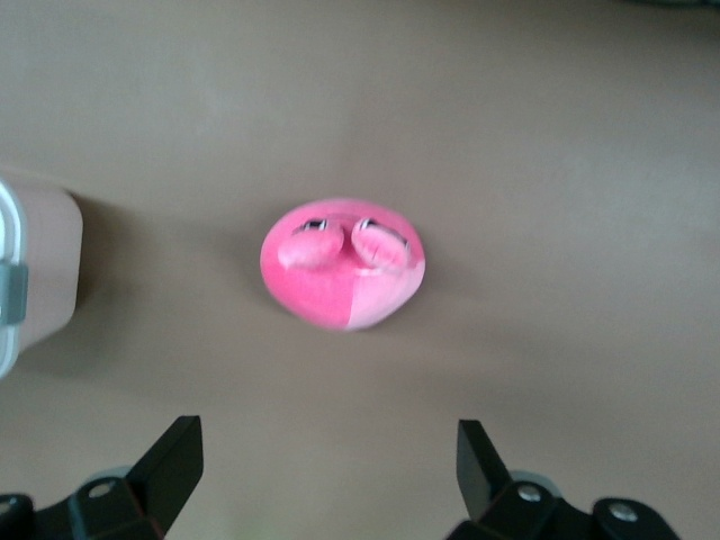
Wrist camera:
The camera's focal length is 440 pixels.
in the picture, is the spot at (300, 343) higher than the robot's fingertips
Yes.
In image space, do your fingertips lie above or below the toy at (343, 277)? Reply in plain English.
In the frame, the fingertips are below the toy at (343, 277).
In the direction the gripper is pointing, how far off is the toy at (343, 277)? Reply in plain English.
Looking down the gripper's axis, the fingertips are behind the toy at (343, 277) by 25.7 centimetres.
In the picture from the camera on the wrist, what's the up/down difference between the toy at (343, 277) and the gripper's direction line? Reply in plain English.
In the wrist camera image, the vertical offset of the toy at (343, 277) from the gripper's pointing line is 2.5 centimetres up.
